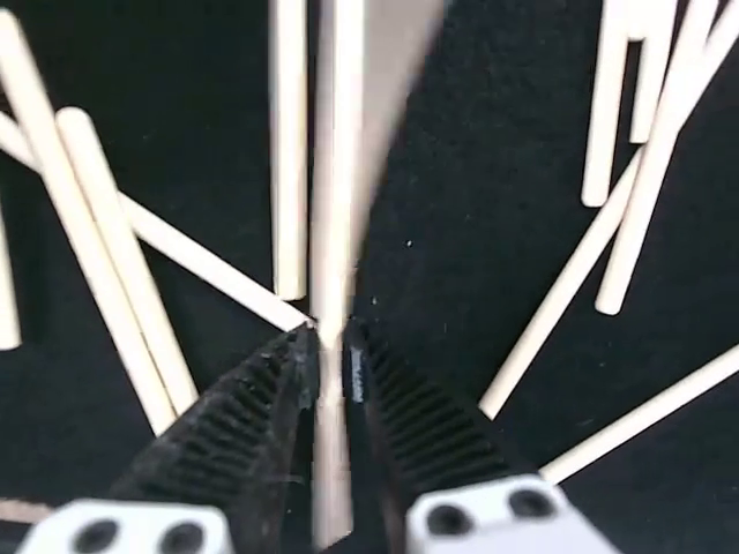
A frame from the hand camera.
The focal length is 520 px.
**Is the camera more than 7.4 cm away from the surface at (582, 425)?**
Yes.

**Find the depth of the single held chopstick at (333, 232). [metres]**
Around 0.121 m.

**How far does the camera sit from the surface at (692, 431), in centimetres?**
Around 16.0 cm.

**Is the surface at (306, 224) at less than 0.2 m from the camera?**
Yes.

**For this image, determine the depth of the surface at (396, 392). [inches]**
Around 4.2 in.

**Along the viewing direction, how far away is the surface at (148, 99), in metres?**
Around 0.106 m.

